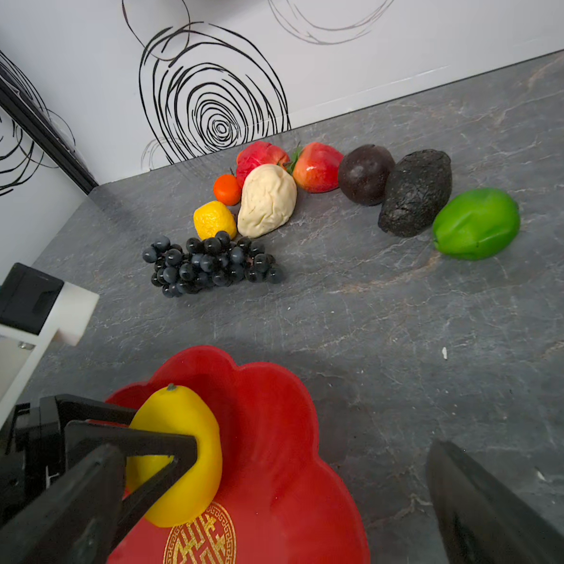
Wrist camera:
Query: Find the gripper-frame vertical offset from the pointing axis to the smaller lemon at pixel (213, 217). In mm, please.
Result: Go 30 mm down.
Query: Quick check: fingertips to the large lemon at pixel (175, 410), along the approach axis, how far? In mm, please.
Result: Approx. 100 mm.
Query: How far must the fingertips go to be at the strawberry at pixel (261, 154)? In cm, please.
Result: My estimate: 37.7 cm.
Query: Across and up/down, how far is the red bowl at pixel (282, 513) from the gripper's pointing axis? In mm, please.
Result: Aligning the claw with the red bowl at pixel (282, 513) in the end effector's frame takes 4 mm right and 145 mm down.
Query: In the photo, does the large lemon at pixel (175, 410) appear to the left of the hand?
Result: Yes.
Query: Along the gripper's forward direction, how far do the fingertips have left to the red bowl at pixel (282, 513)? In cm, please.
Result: Still 6.6 cm.
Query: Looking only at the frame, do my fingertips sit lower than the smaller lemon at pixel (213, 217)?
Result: Yes.
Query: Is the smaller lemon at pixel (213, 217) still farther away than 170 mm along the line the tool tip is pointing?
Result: Yes.
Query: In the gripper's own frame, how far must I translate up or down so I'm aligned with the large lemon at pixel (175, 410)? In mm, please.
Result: Move 91 mm down.
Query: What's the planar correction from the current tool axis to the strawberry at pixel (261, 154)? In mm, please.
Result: The gripper should go 22 mm left and 36 mm up.
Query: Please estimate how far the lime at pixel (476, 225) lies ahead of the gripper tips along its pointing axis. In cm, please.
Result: Around 17.7 cm to go.
